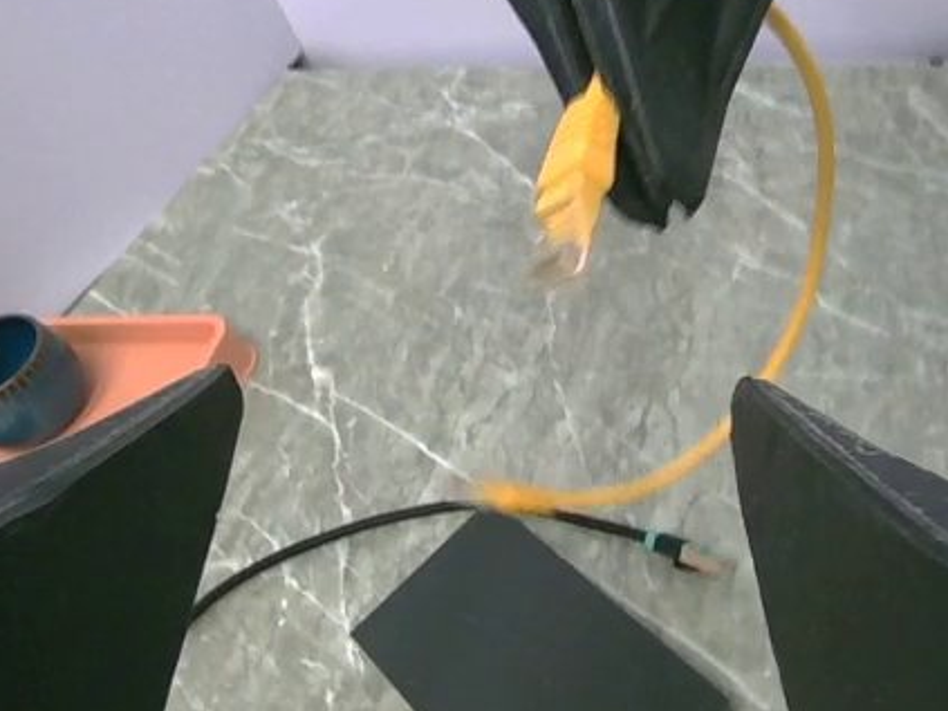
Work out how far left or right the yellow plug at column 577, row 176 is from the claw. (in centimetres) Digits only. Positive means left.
-1.6
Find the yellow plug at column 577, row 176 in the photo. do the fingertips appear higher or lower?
lower
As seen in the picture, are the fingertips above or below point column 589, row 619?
above
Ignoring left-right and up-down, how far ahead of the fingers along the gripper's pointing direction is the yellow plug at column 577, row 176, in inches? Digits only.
1.5
